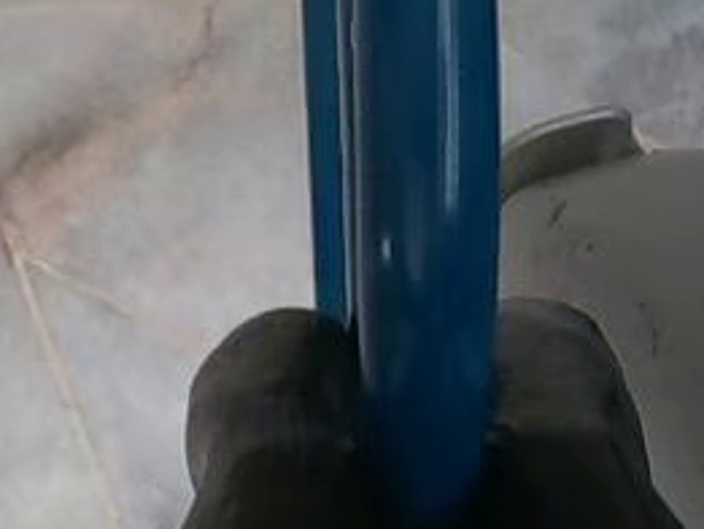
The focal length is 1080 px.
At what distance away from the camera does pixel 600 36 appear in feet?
1.814

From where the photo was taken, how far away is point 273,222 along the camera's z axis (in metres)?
0.580

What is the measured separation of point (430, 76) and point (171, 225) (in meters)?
0.527

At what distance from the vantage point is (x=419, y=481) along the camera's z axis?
6.9cm

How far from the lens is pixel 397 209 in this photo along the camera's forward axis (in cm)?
6.7

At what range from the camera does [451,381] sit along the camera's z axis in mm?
68

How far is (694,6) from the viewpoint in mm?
550

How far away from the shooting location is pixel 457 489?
69 millimetres

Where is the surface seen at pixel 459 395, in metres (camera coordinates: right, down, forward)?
(0.007, 0.008, 0.069)

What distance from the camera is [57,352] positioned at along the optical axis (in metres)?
0.605

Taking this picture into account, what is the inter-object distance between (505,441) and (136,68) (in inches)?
20.32

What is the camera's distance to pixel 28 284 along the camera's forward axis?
0.595 metres

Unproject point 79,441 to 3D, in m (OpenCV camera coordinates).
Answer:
(-0.158, 0.103, 0.618)

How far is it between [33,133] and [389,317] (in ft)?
1.765

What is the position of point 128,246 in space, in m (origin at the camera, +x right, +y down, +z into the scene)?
(-0.122, -0.009, 0.587)
